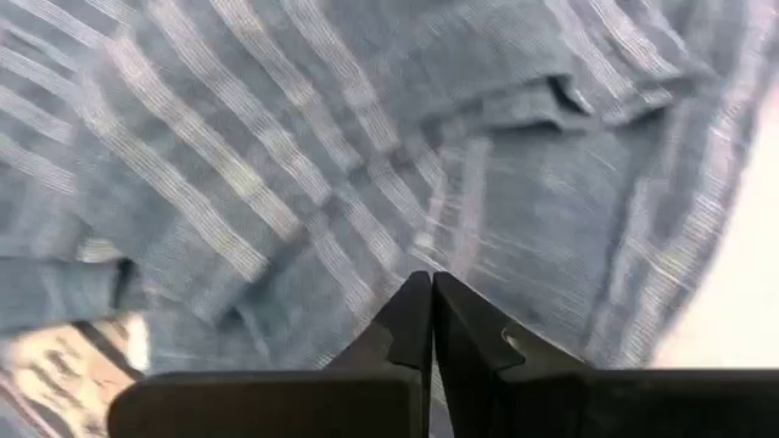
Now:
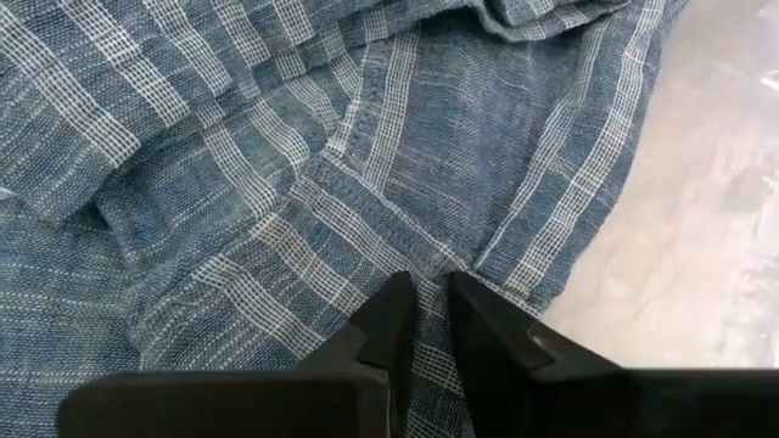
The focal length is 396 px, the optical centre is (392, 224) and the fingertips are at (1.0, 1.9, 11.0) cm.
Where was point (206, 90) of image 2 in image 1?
[312, 203]
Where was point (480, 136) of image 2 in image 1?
[563, 222]
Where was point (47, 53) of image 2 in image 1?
[202, 201]
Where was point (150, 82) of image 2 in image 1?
[270, 207]
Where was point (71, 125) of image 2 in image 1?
[218, 253]
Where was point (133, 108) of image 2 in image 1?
[259, 233]
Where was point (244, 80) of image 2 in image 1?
[340, 186]
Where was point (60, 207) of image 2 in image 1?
[213, 311]
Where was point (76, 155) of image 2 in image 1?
[222, 274]
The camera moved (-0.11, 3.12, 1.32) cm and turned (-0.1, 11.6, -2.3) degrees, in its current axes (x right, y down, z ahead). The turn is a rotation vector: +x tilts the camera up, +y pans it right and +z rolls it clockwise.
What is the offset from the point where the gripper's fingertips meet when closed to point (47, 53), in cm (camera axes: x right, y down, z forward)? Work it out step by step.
Match in image 1: (202, 201)
Lens distortion: small
Corrected for the turn = (202, 201) rotated by (0.1, -11.6, 2.3) degrees = (92, 187)
Disparity in y = 187 - 53 = 134 px
Pixels from centre = 187 - 224 = -37 px
Depth = (focal length × move down - pixels from centre × move ahead) / disparity = (396 × 3.12 - (-37) × 1.32) / 134 = (1235.52 - (-48.84)) / 134 = 1284.36 / 134 = 9.6 cm
Right of the camera = (x - centre x) × depth / focal length = (47 - 392) × 9.6 / 396 = -8.4 cm
Down from the camera = (y - centre y) × depth / focal length = (53 - 224) × 9.6 / 396 = -4.1 cm
Offset = (right, down, depth) - fingertips = (-8.4, -4.1, 9.6) - (1.0, 1.9, 11.0) = (-9.4, -6.0, -1.4) cm
If I closed now, would that point be between the fingertips? no
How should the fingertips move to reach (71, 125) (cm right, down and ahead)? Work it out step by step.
Match in image 1: (218, 253)
Lens distortion: small
Corrected for the turn = (218, 253) rotated by (0.1, -11.6, 2.3) degrees = (110, 246)
Disparity in y = 246 - 125 = 121 px
Pixels from centre = 246 - 224 = 22 px
Depth = (focal length × move down - pixels from centre × move ahead) / disparity = (396 × 3.12 - 22 × 1.32) / 121 = (1235.52 - 29.04) / 121 = 1206.48 / 121 = 10.0 cm
Right of the camera ≈ -8.3 cm
Down from the camera ≈ -2.5 cm
Offset = (right, down, depth) - fingertips = (-8.3, -2.5, 10.0) - (1.0, 1.9, 11.0) = (-9.3, -4.4, -1.0) cm
If I closed now, would that point be between the fingertips? no
